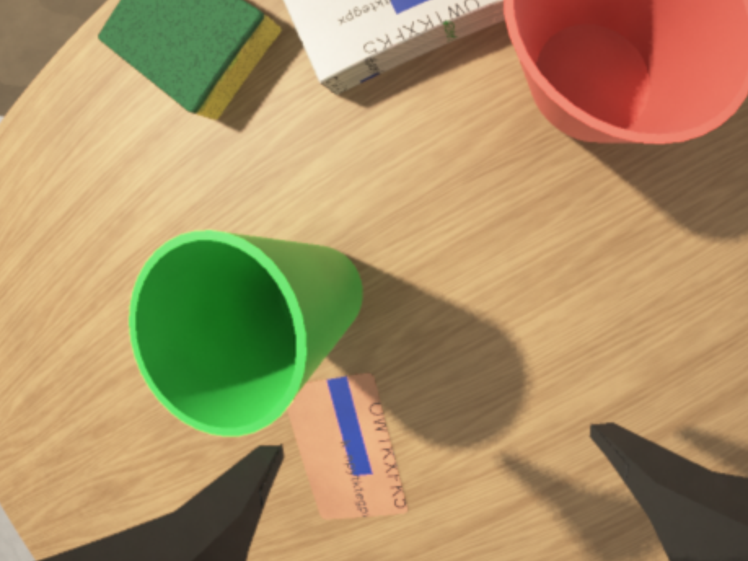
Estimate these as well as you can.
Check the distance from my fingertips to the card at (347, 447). 12.9 centimetres
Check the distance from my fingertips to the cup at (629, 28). 20.4 centimetres
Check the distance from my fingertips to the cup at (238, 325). 11.5 centimetres
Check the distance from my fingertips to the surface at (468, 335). 10.2 centimetres
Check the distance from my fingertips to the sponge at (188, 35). 23.1 centimetres
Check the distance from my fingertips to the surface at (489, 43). 18.9 centimetres
